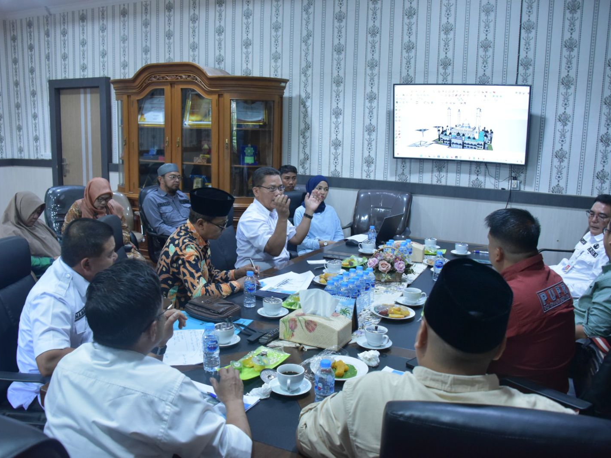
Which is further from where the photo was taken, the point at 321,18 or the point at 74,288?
the point at 321,18

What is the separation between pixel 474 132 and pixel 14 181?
6.20 m

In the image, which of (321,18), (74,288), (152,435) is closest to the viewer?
(152,435)

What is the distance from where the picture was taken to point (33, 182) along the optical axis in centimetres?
722

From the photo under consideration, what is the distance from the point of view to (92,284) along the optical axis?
135cm

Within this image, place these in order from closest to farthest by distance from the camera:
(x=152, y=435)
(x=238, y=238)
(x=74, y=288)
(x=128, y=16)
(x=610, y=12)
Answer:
(x=152, y=435), (x=74, y=288), (x=238, y=238), (x=610, y=12), (x=128, y=16)

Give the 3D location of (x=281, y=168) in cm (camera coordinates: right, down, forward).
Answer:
(-23, -59, 504)

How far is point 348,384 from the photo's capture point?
1.18 m

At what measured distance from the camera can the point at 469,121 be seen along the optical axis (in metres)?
4.64

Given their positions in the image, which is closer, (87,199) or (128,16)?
(87,199)

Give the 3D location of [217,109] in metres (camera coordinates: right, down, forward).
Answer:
(-0.86, -1.16, 5.08)

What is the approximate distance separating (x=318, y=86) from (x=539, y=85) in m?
2.06

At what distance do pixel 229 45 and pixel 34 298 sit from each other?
14.7 ft

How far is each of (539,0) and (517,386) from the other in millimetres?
3834

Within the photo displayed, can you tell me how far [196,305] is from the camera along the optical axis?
2.17m

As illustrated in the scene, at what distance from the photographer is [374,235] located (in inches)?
145

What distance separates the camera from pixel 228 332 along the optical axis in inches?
74.9

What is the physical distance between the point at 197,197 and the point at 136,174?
3.39m

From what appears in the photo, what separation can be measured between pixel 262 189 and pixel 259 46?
104 inches

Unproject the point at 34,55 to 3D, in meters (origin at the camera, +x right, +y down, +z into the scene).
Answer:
(-3.59, -2.30, 6.93)

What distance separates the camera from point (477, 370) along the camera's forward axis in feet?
3.70

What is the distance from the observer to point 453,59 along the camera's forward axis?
4714 mm

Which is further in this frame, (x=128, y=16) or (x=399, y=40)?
(x=128, y=16)
